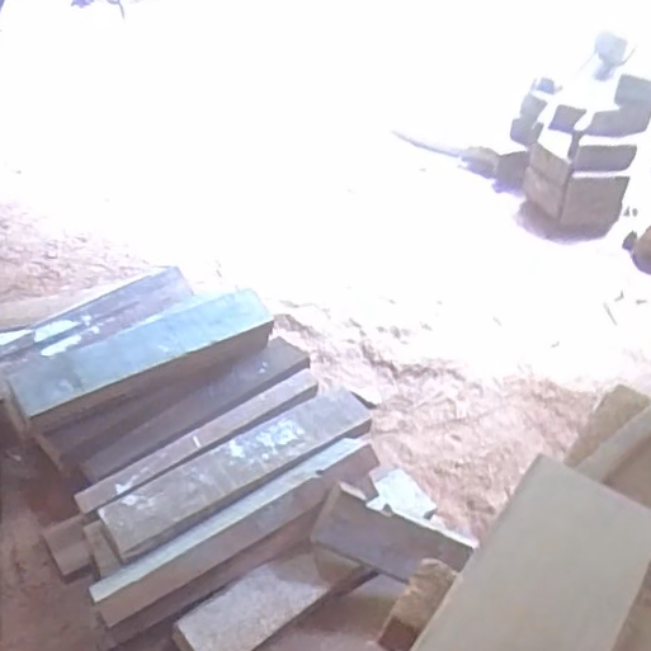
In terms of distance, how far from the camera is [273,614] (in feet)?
3.885

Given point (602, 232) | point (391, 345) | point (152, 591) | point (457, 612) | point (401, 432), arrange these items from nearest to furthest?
point (457, 612)
point (152, 591)
point (401, 432)
point (391, 345)
point (602, 232)

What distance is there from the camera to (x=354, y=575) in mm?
1337

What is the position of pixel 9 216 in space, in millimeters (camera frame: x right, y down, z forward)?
(-903, -310, 2040)

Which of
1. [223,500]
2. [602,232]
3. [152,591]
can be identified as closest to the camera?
[152,591]

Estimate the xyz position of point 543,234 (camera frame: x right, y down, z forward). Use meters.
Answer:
(0.597, -0.246, 2.174)

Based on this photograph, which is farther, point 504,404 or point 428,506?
point 504,404

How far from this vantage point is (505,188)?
232.5 cm

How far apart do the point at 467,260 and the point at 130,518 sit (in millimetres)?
1233

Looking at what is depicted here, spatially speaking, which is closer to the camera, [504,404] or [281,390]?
[281,390]

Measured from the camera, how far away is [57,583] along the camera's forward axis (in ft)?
4.212

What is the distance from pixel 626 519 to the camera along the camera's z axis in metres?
0.602

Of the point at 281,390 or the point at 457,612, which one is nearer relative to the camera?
the point at 457,612

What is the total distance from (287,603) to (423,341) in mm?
841

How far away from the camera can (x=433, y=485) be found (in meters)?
1.566

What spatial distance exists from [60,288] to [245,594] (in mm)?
1066

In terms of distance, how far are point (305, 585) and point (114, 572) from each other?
323mm

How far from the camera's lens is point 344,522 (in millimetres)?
1234

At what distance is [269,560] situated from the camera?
48.44 inches

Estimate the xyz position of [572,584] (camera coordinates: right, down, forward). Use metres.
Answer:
(0.181, 0.193, 0.559)

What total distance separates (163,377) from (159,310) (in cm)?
25.9

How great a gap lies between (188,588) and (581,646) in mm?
791

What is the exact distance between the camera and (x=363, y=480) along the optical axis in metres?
1.305
